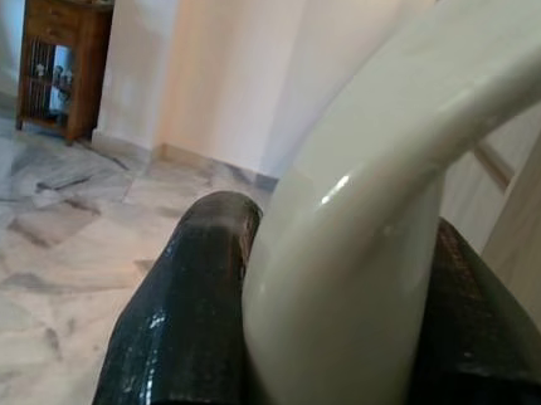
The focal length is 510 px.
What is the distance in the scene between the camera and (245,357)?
0.191 ft

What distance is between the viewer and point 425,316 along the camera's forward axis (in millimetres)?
63

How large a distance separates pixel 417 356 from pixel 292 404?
0.016 m

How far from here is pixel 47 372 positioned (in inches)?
41.74

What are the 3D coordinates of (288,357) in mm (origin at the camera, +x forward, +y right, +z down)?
(56, 2, 17)

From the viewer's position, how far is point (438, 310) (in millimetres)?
63

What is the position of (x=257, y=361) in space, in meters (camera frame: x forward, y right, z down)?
(0.058, -0.002, 0.018)

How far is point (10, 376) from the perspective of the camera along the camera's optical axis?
102.2cm

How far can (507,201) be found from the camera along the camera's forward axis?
0.648m

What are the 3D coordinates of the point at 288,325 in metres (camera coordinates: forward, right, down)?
(0.055, 0.002, 0.013)

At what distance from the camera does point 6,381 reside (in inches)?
39.59

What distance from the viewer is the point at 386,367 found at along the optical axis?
0.059 metres

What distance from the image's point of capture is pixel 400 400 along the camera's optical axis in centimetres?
6.1
